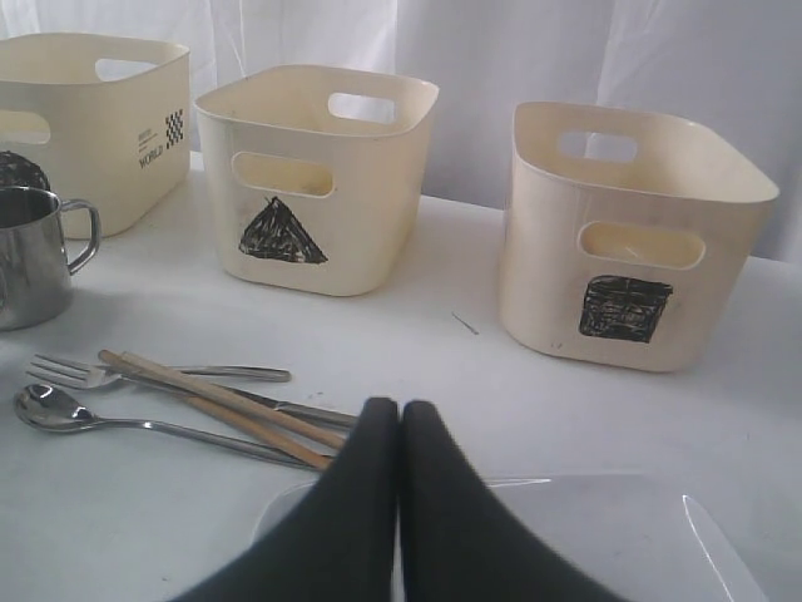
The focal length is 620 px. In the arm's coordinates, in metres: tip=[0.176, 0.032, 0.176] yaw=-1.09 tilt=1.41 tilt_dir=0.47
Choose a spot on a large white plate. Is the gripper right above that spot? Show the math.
Large white plate: at (603, 539)
Going straight down, the gripper lands: below the picture
Error right in the picture ~ 0.118 m
Error up in the picture ~ 0.125 m
Picture right, in the arm's axes = (cos(yaw), sin(yaw)) = (cos(-1.09), sin(-1.09)) = (0.462, -0.887)
Picture up, in the arm's axes = (-sin(yaw), cos(yaw)) = (0.887, 0.462)
Move = error right * picture right + error up * picture up = 0.118 * (0.462, -0.887) + 0.125 * (0.887, 0.462) = (0.165, -0.047) m
Target = tip + move = (0.176, 0.032) + (0.165, -0.047) = (0.341, -0.015) m
Length of the move = sqrt(0.165**2 + (-0.047)**2) = 0.172 m
Lined up (within 0.02 m)? 0.172 >= 0.02, so no
